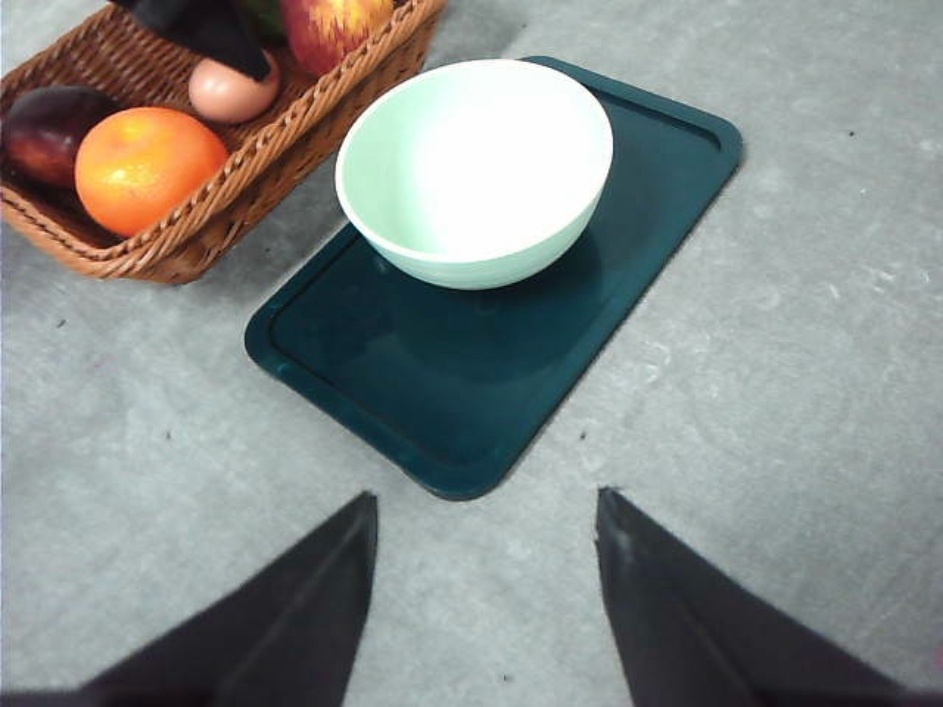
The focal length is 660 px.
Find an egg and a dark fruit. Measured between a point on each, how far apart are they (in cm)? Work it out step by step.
Egg: pixel (230, 96), depth ≈ 40.8 cm
Dark fruit: pixel (47, 121), depth ≈ 36.6 cm
Gap in the image plane ≈ 8.9 cm
Depth gap = 40.8 - 36.6 = 4.2 cm
Distance = √(gap in the image plane² + depth gap²) = √(8.9² + 4.2²) = 9.8 cm
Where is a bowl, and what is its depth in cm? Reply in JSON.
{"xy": [473, 170], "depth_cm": 37.3}
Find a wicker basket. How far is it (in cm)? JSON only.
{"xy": [109, 55], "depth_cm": 42.7}
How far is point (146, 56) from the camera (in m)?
0.442
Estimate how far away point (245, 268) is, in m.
0.385
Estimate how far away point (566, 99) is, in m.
0.341
